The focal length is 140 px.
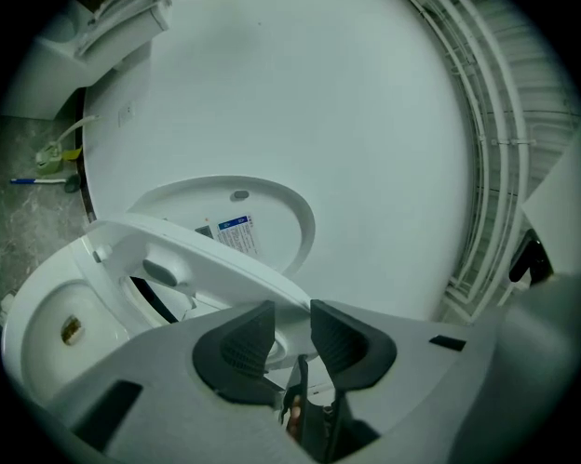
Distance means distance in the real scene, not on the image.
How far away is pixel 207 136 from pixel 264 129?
16.9cm

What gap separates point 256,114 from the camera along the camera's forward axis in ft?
1.103

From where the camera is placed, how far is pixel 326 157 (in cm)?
40.5

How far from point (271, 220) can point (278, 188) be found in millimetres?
104

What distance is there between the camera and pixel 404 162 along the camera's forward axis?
44.0 centimetres

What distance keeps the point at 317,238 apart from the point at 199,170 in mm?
426

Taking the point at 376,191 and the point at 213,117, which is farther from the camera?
the point at 376,191

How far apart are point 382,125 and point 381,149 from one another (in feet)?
0.304

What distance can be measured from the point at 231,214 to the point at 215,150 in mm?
193

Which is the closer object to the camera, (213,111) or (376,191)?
(213,111)

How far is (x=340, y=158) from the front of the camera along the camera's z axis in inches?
16.04

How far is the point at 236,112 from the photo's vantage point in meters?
0.321

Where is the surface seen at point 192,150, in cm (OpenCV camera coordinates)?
(-28.2, -23.5, 32.0)

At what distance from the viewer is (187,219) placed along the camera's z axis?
33.6 cm

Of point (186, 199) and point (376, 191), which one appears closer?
point (186, 199)

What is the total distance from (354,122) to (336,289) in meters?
0.650

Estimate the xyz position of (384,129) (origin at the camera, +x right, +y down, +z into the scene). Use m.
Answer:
(0.346, -0.380, 0.391)

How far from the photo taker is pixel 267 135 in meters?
0.362

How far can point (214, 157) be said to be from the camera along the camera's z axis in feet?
1.123

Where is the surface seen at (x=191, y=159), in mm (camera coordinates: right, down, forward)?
(-282, -206, 324)

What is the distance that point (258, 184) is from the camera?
1.265 feet
